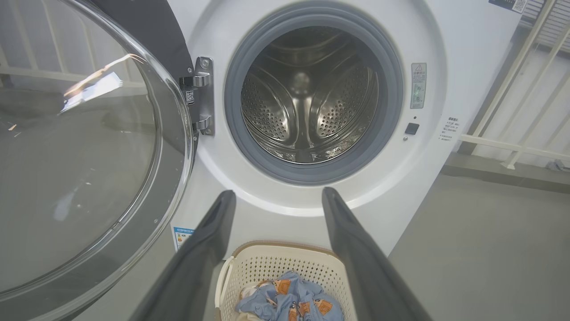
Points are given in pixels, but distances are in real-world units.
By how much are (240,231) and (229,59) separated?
0.384 m

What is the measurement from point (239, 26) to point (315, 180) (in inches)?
12.95

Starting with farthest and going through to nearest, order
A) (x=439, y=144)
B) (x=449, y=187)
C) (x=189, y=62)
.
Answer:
1. (x=449, y=187)
2. (x=439, y=144)
3. (x=189, y=62)

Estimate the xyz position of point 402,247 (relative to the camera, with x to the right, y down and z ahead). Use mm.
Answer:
(411, 325, 756)

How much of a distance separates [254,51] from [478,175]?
1.545m

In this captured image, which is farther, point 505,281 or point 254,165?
point 505,281

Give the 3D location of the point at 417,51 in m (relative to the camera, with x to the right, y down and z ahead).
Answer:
(0.221, -0.169, 0.358)

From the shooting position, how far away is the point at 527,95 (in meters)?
1.063

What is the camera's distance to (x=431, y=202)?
1.022 meters

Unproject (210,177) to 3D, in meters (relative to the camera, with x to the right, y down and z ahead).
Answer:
(-0.152, 0.050, 0.458)

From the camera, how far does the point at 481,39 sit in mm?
333

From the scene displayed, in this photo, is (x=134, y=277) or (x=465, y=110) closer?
(x=465, y=110)

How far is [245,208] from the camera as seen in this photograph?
501mm

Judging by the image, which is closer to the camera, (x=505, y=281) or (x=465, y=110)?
(x=465, y=110)

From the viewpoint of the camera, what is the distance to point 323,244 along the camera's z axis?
1.851ft

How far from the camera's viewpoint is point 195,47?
1.146 feet

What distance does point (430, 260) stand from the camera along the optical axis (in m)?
0.726

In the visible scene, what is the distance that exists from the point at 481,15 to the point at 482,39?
0.035 metres

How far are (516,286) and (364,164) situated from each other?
0.739m

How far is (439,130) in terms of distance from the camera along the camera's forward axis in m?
0.411

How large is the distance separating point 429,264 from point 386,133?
566mm

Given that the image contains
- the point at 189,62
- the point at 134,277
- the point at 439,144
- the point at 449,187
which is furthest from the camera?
the point at 449,187

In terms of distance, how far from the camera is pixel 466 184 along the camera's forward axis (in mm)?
1229
